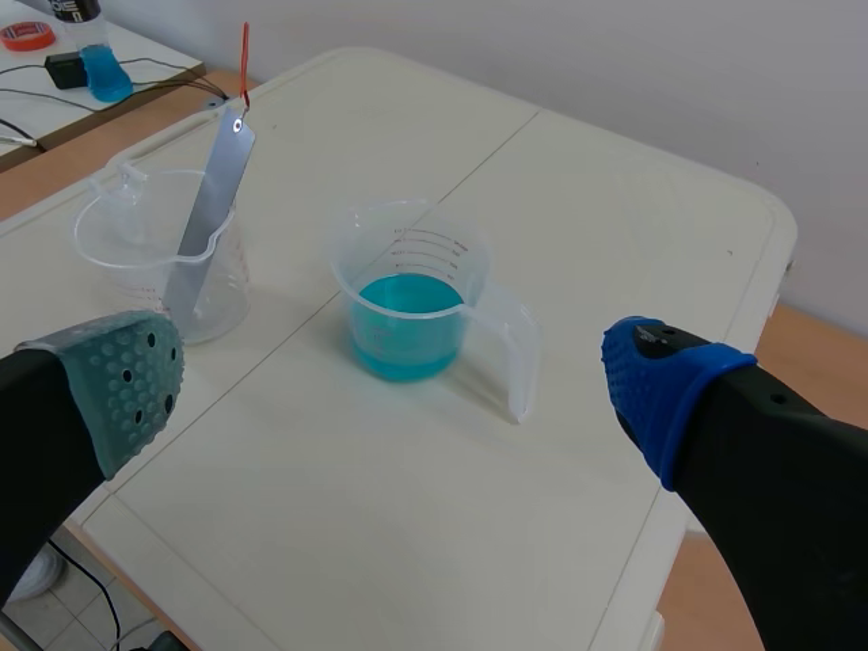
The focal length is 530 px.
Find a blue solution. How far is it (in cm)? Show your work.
Position in the image: (110, 84)
Endpoints: (88, 80), (118, 65)
Apparent span = √((118 − 88)² + (80 − 65)²) = 34 px
Real span ≈ 5.7 cm
Depth = focal length × real span / apparent span = 530 × 5.7 / 34 = 88.9 cm
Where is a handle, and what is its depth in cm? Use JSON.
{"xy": [498, 312], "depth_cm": 29.3}
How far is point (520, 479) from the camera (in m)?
0.31
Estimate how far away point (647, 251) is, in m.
0.44
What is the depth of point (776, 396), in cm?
7.9
